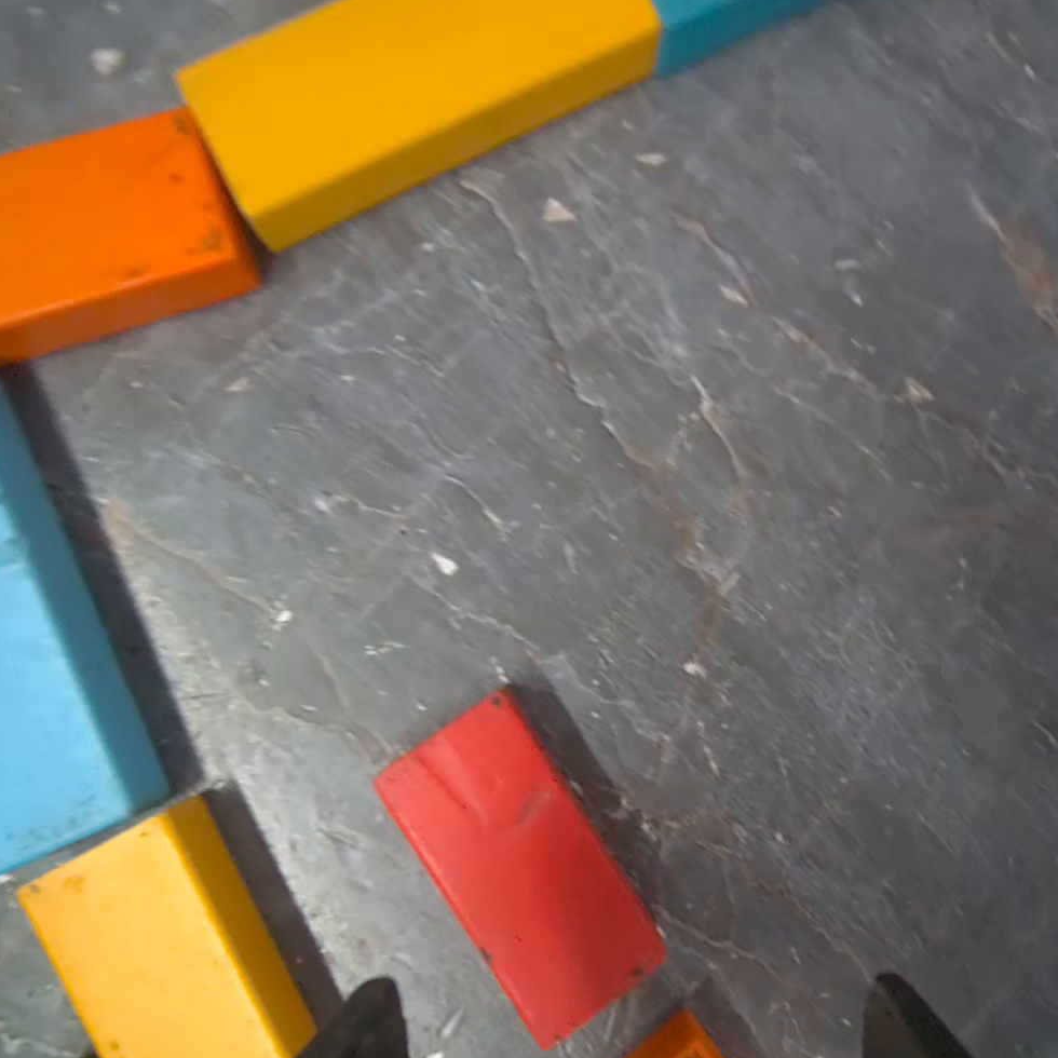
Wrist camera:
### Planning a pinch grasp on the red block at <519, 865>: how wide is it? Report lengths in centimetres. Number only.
3.1

